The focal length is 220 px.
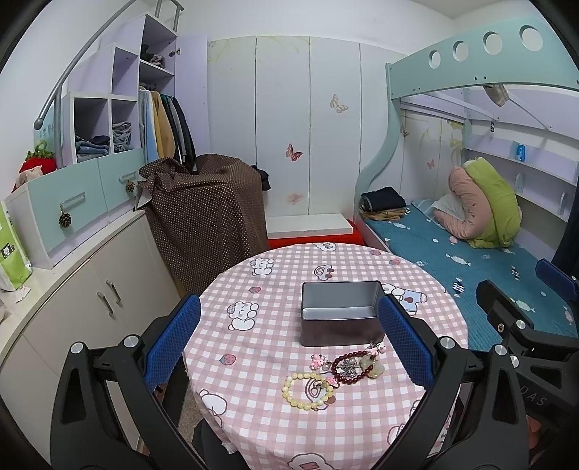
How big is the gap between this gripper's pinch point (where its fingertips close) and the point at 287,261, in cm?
45.2

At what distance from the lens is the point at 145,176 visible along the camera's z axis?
89.8 cm

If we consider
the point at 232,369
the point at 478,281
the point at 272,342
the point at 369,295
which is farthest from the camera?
the point at 478,281

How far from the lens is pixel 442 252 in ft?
3.492

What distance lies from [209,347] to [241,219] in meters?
0.671

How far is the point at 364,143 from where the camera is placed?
153.8 cm

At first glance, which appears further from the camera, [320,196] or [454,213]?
[320,196]

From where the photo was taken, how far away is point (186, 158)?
1302 millimetres

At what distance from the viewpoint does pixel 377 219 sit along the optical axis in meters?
1.479

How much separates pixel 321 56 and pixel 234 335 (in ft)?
5.746

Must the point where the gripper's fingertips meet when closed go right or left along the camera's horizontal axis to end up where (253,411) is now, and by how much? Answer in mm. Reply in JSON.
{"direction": "left", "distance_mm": 49}

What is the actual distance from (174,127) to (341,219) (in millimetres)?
1326

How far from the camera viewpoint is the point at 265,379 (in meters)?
0.277

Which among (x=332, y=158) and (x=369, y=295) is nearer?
(x=369, y=295)

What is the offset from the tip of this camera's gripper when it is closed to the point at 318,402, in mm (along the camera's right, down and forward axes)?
(39, 195, 103)

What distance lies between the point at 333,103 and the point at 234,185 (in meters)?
1.040

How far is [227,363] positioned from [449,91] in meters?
2.340

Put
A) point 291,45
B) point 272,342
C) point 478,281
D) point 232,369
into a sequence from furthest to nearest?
point 291,45, point 478,281, point 272,342, point 232,369

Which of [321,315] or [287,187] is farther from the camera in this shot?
[287,187]

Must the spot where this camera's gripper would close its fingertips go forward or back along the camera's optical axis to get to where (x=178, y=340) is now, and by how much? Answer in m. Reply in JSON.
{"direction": "back", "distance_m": 0.049}

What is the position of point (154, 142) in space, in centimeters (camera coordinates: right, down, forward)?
(-71.5, -47.9, 95.0)

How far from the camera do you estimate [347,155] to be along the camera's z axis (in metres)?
1.579

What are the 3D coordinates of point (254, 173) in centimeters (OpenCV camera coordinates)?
(-20.2, -33.9, 123.9)

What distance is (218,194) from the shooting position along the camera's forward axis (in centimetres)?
88.8

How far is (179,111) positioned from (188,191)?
2.408 feet

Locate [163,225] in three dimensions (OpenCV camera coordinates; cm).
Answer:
(-61.1, -3.5, 95.0)

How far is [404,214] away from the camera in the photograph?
1.530 metres
